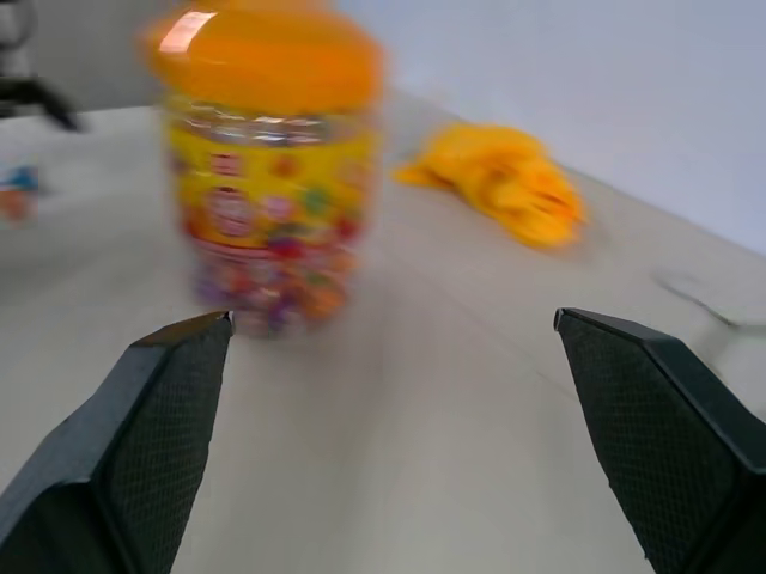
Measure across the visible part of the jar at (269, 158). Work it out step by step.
True size ≈ 13.1 cm
Opposite edges: (175, 179), (377, 136)
Size in the image = √((377 - 175)² + (179 - 136)²) = 207 px
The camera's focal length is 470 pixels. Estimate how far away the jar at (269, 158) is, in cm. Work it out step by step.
Depth = focal length · true size / size in the image = 470 · 13.1 / 207 = 29.7 cm
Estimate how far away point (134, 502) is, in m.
0.061
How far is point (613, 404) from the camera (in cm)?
8.0
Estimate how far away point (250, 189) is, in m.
0.281
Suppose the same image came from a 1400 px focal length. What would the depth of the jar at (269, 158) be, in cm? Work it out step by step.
Depth = focal length · true size / size in the image = 1400 · 13.1 / 207 = 88.6 cm
